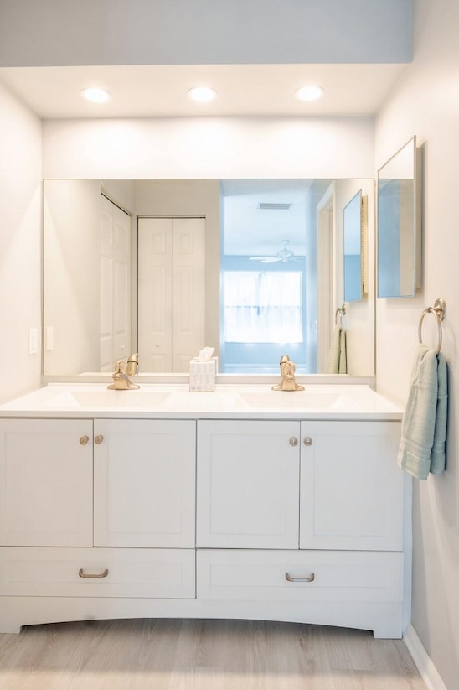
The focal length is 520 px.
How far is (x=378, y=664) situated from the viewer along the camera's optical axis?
1815 millimetres

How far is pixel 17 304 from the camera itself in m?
2.25

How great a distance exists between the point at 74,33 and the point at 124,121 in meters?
0.53

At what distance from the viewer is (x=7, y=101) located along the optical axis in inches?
83.7

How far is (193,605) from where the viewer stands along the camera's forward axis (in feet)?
6.45

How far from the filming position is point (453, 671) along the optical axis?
1.53m

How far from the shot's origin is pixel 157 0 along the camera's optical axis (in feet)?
6.29

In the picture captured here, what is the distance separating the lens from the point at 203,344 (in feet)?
8.23

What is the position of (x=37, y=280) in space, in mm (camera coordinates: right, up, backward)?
(-902, 304, -2459)

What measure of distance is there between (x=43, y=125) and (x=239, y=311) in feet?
4.19

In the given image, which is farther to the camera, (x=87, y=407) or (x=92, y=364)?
(x=92, y=364)

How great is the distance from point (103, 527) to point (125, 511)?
0.34 ft

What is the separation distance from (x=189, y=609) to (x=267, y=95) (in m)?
2.07

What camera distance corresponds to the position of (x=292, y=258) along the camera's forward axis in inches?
96.5

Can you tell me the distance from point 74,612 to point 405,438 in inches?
54.6

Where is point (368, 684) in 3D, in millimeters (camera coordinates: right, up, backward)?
(458, -1112, -1718)

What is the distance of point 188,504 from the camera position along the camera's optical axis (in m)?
1.94

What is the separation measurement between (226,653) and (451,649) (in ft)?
2.53

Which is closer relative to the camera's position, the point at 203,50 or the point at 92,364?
the point at 203,50

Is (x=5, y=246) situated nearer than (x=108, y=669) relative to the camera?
No

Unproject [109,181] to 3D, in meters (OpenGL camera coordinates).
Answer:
(-0.57, 0.77, -2.46)
